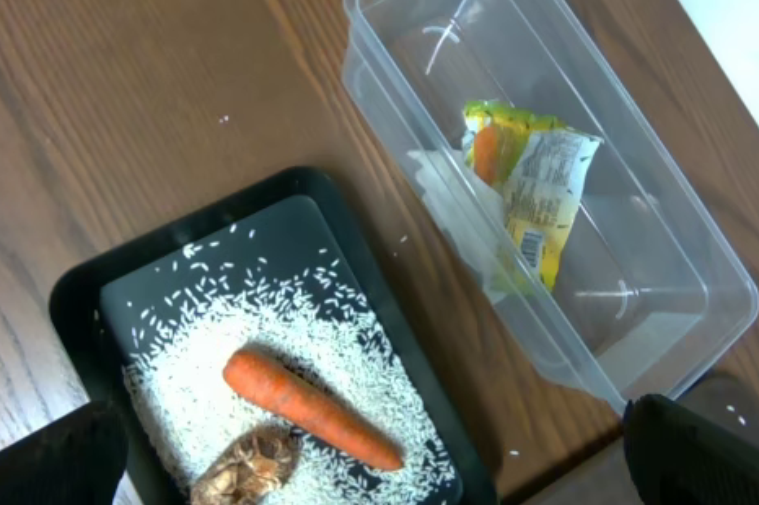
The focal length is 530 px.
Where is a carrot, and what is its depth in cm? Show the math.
Pixel: (259, 378)
Edge pixels: (229, 363), (398, 454)
Size in the image = √((398 − 229)² + (454 − 363)²) = 192 px
Physical size ≈ 12.9 cm
Distance from the camera = focal length × physical size / size in the image = 530 × 12.9 / 192 = 35.6 cm
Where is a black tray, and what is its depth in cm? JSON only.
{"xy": [100, 359], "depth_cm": 33.3}
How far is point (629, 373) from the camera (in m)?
0.350
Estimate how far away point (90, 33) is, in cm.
37.3
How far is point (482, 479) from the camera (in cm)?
36.4
